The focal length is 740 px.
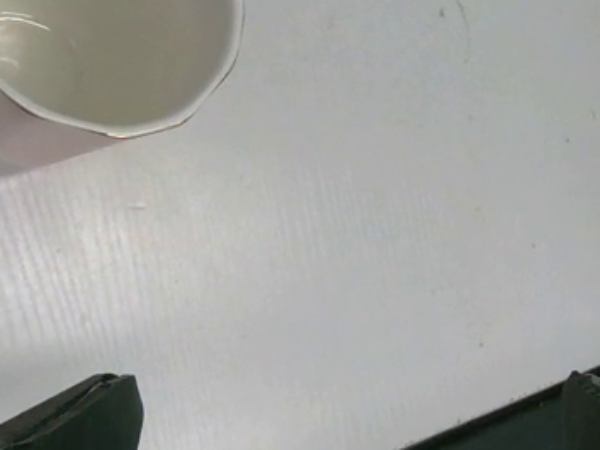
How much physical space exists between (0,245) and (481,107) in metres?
0.274

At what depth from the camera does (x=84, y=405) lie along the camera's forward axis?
122 mm

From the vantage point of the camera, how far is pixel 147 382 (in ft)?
1.055

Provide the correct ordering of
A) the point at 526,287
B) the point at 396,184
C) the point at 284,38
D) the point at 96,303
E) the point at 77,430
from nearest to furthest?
the point at 77,430 < the point at 96,303 < the point at 284,38 < the point at 396,184 < the point at 526,287

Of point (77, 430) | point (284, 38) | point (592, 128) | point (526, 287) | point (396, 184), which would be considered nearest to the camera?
point (77, 430)

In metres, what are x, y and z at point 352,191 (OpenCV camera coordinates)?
(0.028, -0.017, 0.384)

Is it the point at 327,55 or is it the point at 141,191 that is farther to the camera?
the point at 327,55

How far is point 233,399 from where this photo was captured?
342 mm

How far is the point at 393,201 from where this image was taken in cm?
39.7

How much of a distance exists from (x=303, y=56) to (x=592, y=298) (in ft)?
0.841

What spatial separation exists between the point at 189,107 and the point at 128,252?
0.399 ft

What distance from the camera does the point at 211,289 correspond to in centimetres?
34.0

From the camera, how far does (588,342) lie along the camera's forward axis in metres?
0.476

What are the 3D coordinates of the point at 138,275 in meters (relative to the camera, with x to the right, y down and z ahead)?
(-0.069, 0.023, 0.323)

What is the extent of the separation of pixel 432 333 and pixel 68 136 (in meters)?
0.251

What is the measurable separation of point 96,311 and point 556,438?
12.07 inches

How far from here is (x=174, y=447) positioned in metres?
0.325

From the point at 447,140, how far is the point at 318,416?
0.562ft

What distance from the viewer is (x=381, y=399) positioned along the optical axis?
38.6cm

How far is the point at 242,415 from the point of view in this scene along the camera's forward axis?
0.343 meters

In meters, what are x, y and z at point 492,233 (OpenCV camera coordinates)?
(0.114, 0.005, 0.433)

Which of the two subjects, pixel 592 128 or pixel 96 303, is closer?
pixel 96 303

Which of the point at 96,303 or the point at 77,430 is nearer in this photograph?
the point at 77,430
